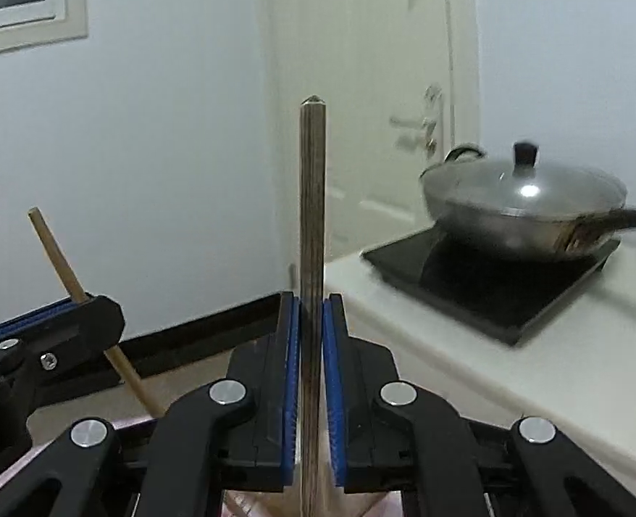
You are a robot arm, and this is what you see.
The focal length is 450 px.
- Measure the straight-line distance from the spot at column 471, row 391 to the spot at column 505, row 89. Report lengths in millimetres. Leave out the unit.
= 643
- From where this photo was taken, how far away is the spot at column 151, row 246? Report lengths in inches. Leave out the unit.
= 63.2
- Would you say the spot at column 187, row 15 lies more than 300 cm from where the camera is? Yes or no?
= No.
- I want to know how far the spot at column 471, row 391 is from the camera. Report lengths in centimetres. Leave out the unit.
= 46.3
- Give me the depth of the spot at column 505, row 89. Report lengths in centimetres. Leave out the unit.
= 82.0
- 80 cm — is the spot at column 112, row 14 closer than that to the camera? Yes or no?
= No.
